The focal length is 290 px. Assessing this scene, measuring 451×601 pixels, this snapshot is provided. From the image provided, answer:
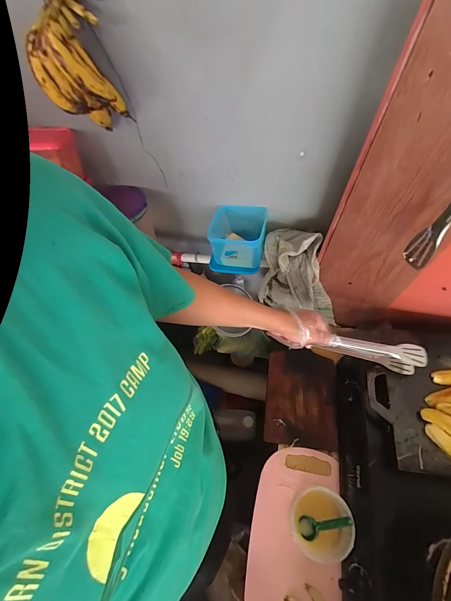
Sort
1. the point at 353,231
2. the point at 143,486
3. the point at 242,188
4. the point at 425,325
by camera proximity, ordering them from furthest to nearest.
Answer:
the point at 425,325 → the point at 242,188 → the point at 353,231 → the point at 143,486

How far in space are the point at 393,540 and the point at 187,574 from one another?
47.3 cm

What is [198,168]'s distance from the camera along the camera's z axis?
704 millimetres

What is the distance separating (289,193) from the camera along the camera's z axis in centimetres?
69.0

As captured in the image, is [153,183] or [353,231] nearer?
[353,231]

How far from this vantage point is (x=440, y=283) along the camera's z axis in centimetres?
62.2

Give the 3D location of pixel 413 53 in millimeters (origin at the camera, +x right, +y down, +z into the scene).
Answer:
(203, -267, 316)

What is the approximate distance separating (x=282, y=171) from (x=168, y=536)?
26.32 inches

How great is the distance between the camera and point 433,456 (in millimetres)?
541

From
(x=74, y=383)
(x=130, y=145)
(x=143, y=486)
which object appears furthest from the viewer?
(x=130, y=145)

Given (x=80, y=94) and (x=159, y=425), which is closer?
(x=159, y=425)

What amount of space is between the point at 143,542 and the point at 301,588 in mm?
491

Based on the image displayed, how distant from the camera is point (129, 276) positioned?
28.3cm

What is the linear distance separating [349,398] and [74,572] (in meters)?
0.626

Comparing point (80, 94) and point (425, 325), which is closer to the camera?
point (80, 94)

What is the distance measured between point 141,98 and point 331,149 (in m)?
0.398

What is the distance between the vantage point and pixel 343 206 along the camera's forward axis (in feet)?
1.670

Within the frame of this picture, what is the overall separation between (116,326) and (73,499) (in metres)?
0.127

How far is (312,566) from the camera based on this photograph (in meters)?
0.584

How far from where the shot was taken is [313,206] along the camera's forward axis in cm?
68.8

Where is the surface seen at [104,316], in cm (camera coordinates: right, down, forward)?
(-10.2, 1.3, 24.5)

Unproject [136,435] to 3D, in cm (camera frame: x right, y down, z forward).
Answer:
(-7.8, 11.8, 25.3)

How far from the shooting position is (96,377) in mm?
225
